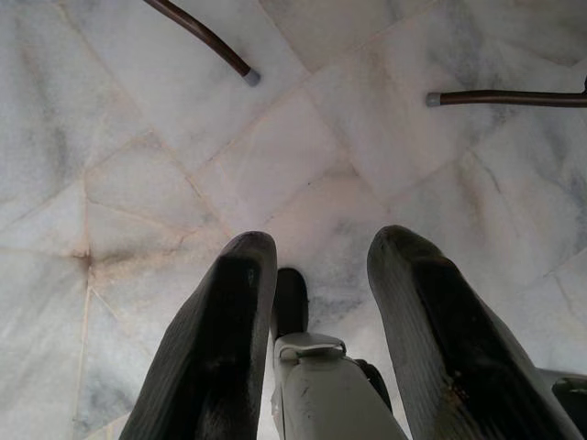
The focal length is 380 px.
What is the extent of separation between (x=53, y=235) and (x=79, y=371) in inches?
9.38

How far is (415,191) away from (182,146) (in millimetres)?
436

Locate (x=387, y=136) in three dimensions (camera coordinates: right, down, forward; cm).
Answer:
(17.2, -15.1, 70.3)

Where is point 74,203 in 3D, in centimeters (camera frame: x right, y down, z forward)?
(-38.6, -2.3, 65.4)

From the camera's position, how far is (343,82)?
2.301ft

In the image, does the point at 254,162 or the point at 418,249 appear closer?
the point at 418,249

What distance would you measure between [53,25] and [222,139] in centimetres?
36.6

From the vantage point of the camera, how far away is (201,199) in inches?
26.29

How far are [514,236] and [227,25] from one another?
669 mm

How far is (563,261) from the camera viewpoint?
0.717 metres

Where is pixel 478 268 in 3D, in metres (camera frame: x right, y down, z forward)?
(0.343, 0.097, 0.701)

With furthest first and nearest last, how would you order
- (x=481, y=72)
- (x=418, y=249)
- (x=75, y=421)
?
(x=481, y=72) → (x=75, y=421) → (x=418, y=249)

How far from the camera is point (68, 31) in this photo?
0.675m

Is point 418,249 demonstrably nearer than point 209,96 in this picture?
Yes

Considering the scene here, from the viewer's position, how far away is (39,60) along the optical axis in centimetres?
66.8

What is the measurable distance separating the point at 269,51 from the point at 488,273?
0.583 meters

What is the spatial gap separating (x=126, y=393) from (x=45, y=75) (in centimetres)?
57.6

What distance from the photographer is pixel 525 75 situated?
76.4cm

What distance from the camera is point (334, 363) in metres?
0.303

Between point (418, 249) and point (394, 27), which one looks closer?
point (418, 249)

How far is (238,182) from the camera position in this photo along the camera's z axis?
675 mm

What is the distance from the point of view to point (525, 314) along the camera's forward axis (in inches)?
27.67

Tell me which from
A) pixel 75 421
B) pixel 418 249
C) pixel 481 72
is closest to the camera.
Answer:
pixel 418 249
